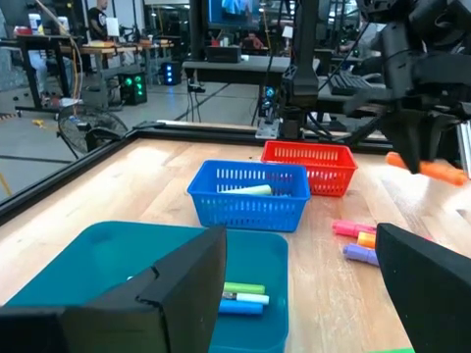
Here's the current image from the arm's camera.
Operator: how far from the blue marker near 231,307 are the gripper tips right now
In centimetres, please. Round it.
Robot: ~20 cm
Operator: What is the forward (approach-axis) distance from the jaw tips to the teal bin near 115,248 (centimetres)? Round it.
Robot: ~16 cm
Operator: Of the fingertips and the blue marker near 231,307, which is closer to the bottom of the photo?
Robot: The blue marker near 231,307
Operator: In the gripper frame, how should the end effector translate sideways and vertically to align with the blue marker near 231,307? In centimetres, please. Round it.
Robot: Left 4 cm and down 14 cm
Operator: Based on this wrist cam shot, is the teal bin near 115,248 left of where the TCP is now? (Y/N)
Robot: Y
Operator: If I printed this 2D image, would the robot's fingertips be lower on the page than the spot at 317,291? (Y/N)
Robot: N
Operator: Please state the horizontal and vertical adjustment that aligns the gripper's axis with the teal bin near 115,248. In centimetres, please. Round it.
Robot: Left 16 cm and down 11 cm
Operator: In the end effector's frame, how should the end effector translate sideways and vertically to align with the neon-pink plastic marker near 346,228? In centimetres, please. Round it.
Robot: Right 9 cm and down 15 cm
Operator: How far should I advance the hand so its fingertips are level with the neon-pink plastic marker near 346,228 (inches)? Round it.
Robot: ~11 in
